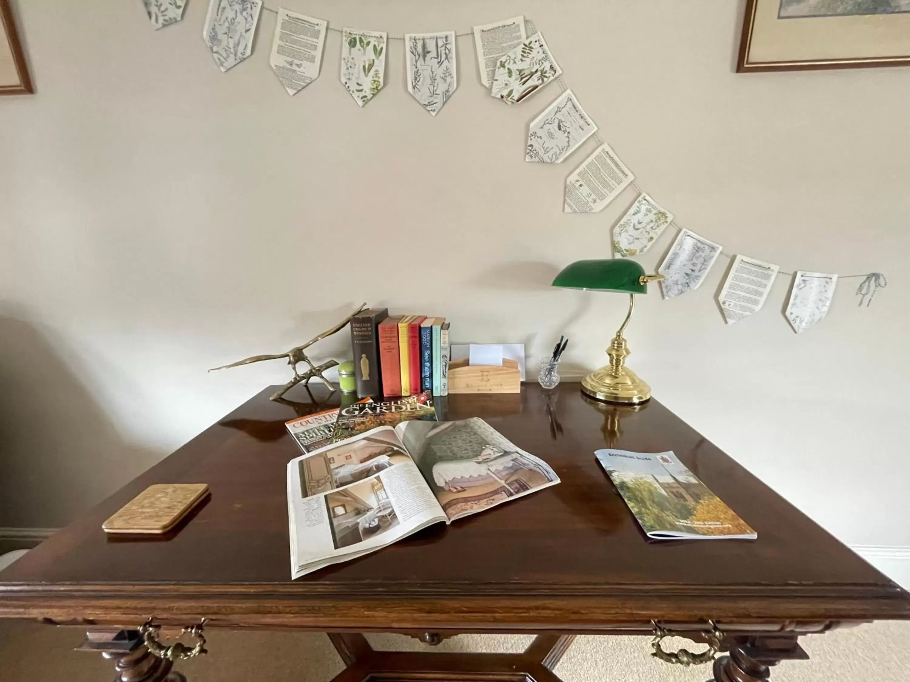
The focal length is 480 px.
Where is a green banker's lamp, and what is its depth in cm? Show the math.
Pixel: (618, 349)
Endpoints: (605, 260), (620, 402)
Size in the image = √((620 - 605)² + (402 - 260)²) = 143 px
Actual size ≈ 32.7 cm
Depth = focal length · actual size / size in the image = 480 · 32.7 / 143 = 109.8 cm
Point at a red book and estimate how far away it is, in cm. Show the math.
Pixel: (389, 356)
Endpoints: (388, 317), (391, 396)
Size in the image = √((391 - 388)² + (396 - 317)²) = 79 px
Actual size ≈ 19.4 cm
Depth = focal length · actual size / size in the image = 480 · 19.4 / 79 = 117.9 cm
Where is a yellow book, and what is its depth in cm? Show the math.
Pixel: (405, 354)
Endpoints: (404, 315), (405, 395)
Size in the image = √((405 - 404)² + (395 - 315)²) = 80 px
Actual size ≈ 19.5 cm
Depth = focal length · actual size / size in the image = 480 · 19.5 / 80 = 117.0 cm
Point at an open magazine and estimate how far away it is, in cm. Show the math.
Pixel: (400, 486)
Endpoints: (289, 517), (533, 456)
Size in the image = √((533 - 289)² + (517 - 456)²) = 252 px
Actual size ≈ 43.7 cm
Depth = focal length · actual size / size in the image = 480 · 43.7 / 252 = 83.2 cm
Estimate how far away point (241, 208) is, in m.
1.281
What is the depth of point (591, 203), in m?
1.234
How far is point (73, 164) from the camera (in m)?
1.268
